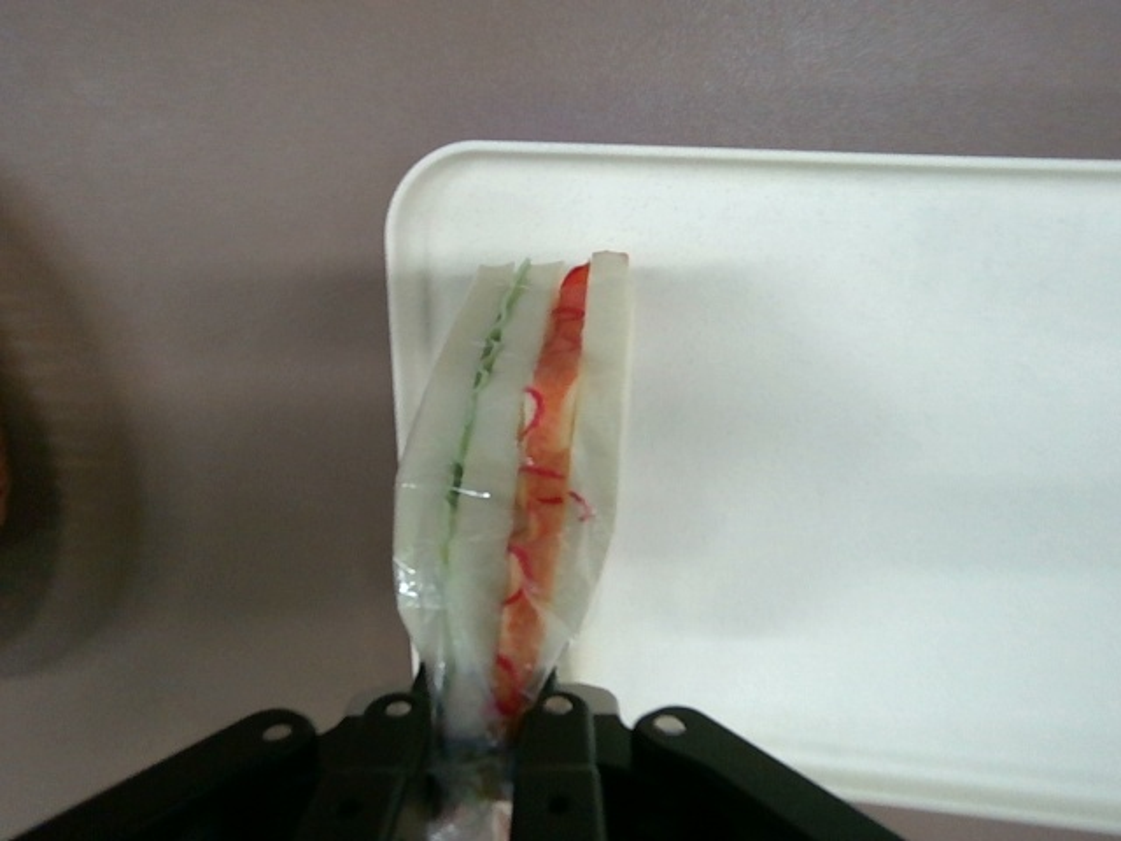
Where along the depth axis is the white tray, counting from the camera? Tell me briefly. About 0.267 m from the camera.
